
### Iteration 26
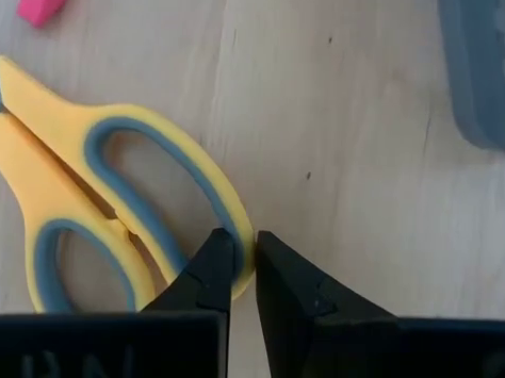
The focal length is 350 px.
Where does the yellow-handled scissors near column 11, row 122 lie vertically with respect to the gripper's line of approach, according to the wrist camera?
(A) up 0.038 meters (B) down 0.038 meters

A


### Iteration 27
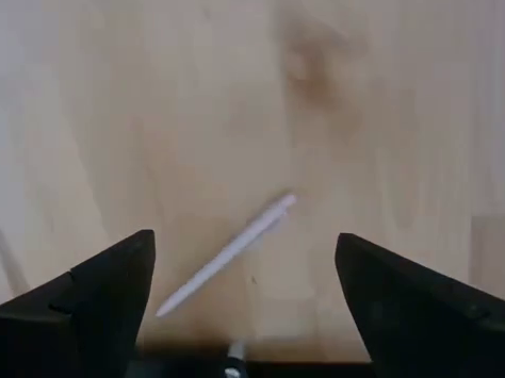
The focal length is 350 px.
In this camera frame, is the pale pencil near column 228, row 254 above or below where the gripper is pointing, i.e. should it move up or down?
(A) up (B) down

B

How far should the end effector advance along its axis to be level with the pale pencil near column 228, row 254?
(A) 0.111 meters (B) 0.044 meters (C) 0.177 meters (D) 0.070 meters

A


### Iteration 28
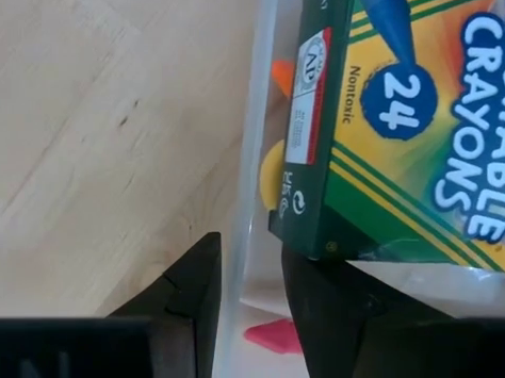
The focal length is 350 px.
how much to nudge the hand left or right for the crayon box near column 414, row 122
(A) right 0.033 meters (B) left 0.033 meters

A


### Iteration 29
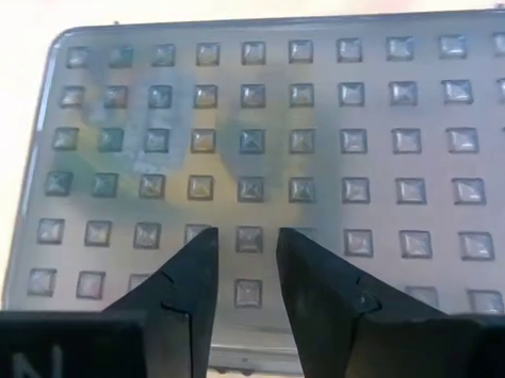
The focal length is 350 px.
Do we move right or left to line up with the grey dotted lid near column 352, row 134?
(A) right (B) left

A

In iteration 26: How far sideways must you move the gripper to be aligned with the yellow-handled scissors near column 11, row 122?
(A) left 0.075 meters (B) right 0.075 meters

A

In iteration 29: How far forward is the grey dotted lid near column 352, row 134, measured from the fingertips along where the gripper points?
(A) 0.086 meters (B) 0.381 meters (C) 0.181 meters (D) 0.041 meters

D

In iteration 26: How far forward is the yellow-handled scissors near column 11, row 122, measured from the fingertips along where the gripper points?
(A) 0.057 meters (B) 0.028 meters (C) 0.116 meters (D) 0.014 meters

D

